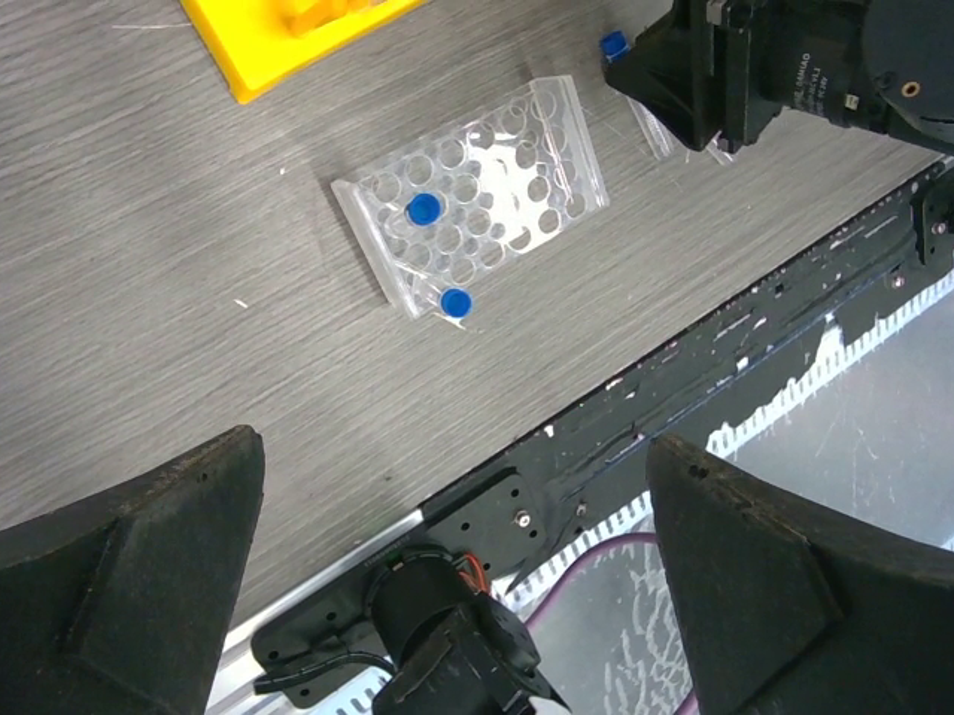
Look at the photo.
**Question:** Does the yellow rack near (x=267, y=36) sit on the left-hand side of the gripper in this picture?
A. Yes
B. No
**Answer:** A.

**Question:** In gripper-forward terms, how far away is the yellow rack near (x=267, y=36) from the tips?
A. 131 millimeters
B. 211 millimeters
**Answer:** B.

